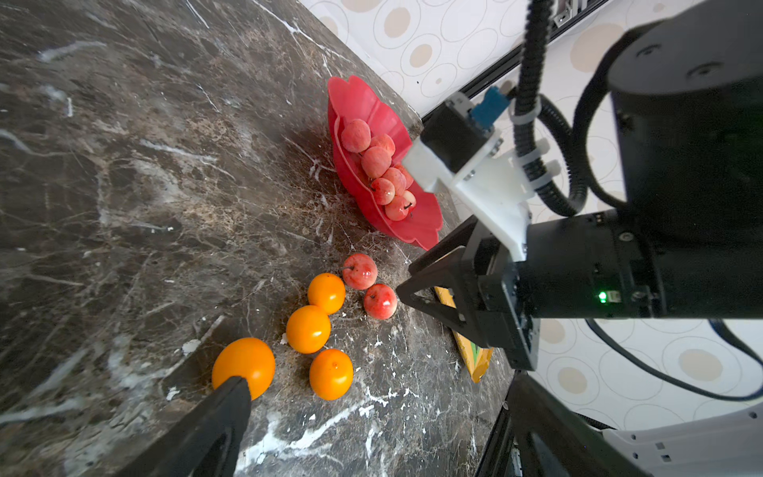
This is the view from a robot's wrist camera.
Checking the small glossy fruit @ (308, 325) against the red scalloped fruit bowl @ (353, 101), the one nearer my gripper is the small glossy fruit.
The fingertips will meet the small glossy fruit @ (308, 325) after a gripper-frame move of 5.0 cm left, 5.3 cm down and 8.5 cm forward.
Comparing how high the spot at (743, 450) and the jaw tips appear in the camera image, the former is lower.
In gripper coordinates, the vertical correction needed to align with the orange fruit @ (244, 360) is 3.8 cm down.
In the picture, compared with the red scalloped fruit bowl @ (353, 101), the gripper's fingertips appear lower.
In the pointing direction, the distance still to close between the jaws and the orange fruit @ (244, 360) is 4.3 cm.
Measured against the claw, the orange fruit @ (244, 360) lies left.
